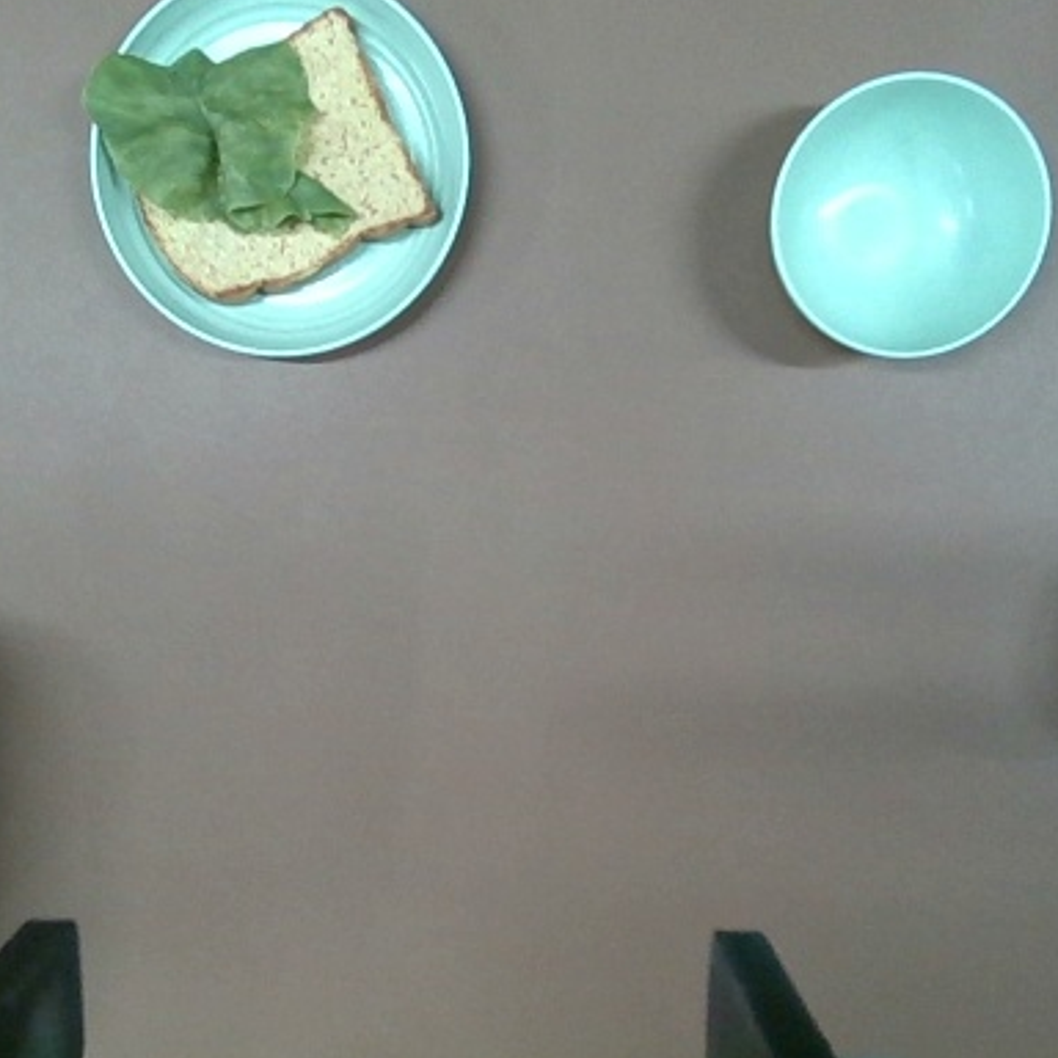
Am I right that the green bowl at (910, 194) is wider than 250 millimeters? Format: JSON
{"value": false}
